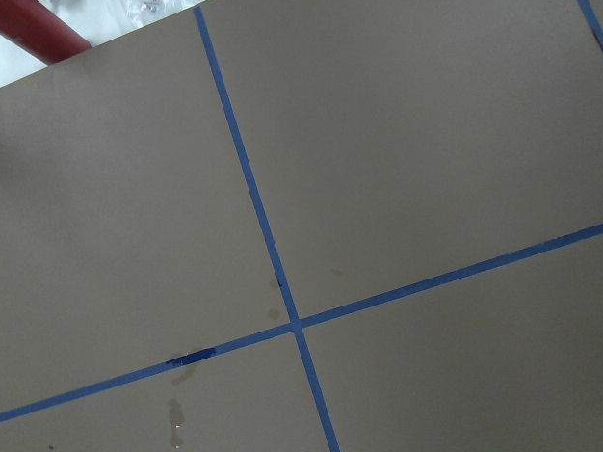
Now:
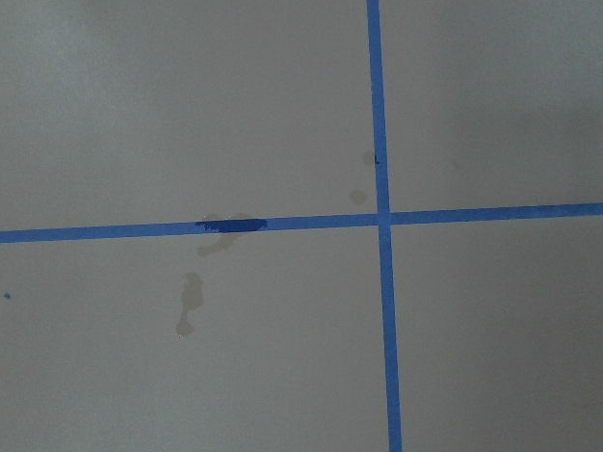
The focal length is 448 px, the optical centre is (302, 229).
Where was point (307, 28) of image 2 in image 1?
[208, 203]
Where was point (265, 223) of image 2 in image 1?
[214, 350]
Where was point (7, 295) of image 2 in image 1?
[50, 447]
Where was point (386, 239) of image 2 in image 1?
[302, 340]
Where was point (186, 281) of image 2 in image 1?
[169, 407]
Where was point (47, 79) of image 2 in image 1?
[43, 286]
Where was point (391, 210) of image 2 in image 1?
[299, 317]
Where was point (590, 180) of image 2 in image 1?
[437, 258]
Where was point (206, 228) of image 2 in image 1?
[174, 364]
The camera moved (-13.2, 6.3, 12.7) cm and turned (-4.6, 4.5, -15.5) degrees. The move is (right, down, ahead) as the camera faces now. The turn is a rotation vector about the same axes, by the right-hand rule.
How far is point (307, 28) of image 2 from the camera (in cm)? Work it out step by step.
In image 1: (208, 203)
Lens distortion: small
With the camera's turn undone = (208, 203) rotated by (4.6, -4.5, 15.5) degrees = (186, 136)
Disparity in x = 186 − 307 = -121 px
Pixels from centre = 186 − 302 = -116 px
Depth = (focal length × move right − pixels from centre × move ahead) / disparity = (448 × (-13.2) − (-116) × 12.7) / (-121) = (-5913.6 − (-1473.2)) / (-121) = -4440.4 / (-121) = 36.7 cm
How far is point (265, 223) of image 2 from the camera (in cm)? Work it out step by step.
In image 1: (214, 350)
Lens distortion: small
With the camera's turn undone = (214, 350) rotated by (4.6, -4.5, 15.5) degrees = (154, 282)
Disparity in x = 154 − 265 = -111 px
Pixels from centre = 154 − 302 = -148 px
Depth = (focal length × move right − pixels from centre × move ahead) / disparity = (448 × (-13.2) − (-148) × 12.7) / (-111) = (-5913.6 − (-1879.6)) / (-111) = -4034 / (-111) = 36.3 cm
